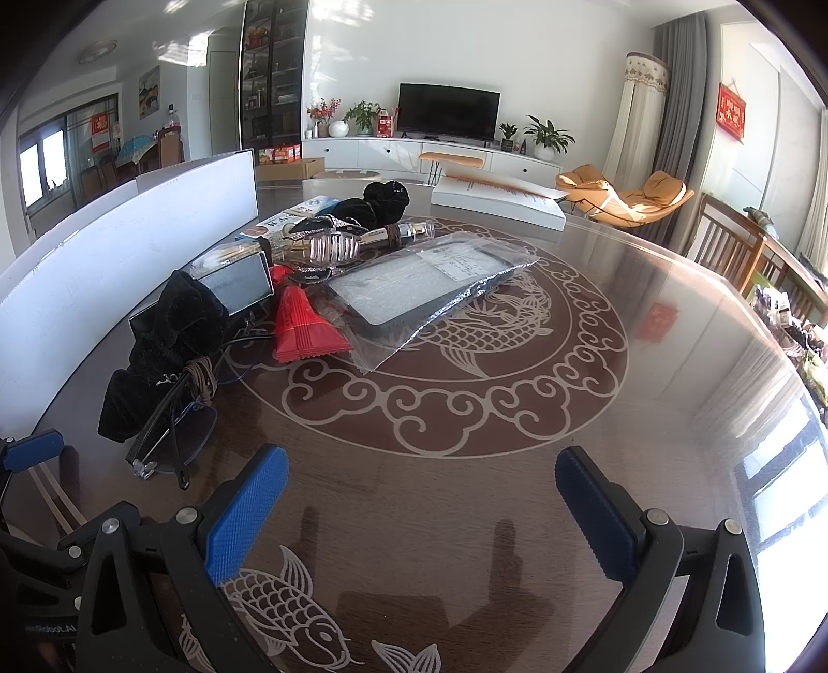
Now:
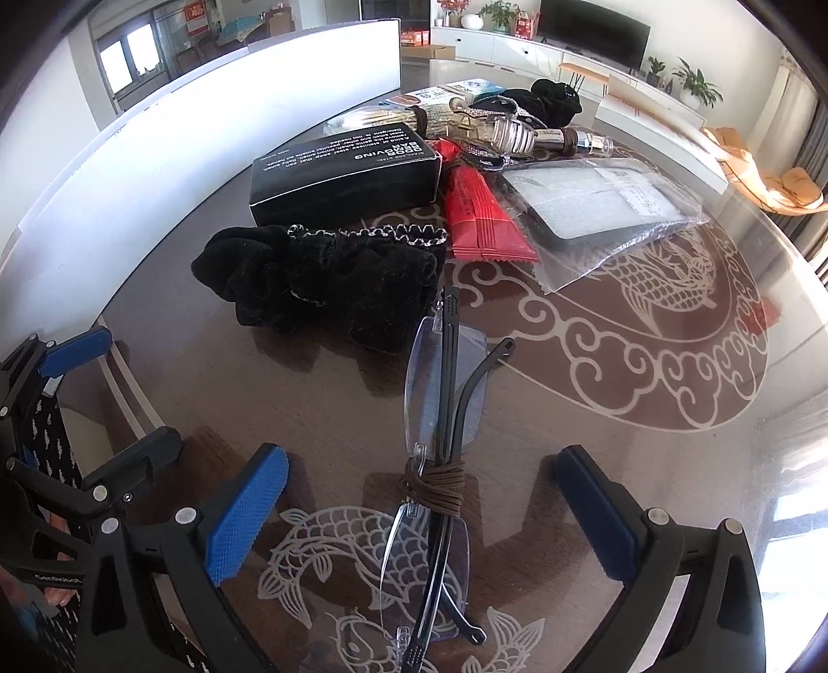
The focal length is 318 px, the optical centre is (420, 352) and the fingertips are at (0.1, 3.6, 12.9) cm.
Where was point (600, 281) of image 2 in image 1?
[418, 350]
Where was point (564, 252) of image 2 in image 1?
[382, 336]
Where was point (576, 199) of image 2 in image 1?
[392, 286]
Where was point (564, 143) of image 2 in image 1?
[388, 239]
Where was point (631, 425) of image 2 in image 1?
[465, 459]
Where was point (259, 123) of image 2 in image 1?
[139, 267]
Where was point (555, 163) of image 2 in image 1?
[379, 259]
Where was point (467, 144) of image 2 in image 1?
[297, 264]
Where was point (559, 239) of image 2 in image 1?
[373, 326]
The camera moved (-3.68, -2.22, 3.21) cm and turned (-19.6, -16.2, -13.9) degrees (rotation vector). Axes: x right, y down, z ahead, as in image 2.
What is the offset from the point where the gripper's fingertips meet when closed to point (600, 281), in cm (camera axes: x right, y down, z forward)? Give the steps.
In image 1: (418, 350)
Lens distortion: too large to triangulate
Depth by eye ~ 15.3 cm
Right of the camera ~ 10.0 cm
Down from the camera ~ -3.9 cm
From the fingertips = (right, down, depth) - fingertips = (10.0, -3.9, 15.3) - (0.1, 3.6, 12.9) = (9.9, -7.5, 2.4) cm
Would the fingertips close on that exact spot? no
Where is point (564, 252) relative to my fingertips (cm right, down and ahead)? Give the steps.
In image 1: (382, 336)
Lens distortion: too large to triangulate
Depth by eye ~ 15.2 cm
Right of the camera ~ 7.7 cm
Down from the camera ~ -5.3 cm
From the fingertips = (right, down, depth) - fingertips = (7.7, -5.3, 15.2) - (0.1, 3.6, 12.9) = (7.6, -8.9, 2.3) cm
Would the fingertips close on that exact spot? no
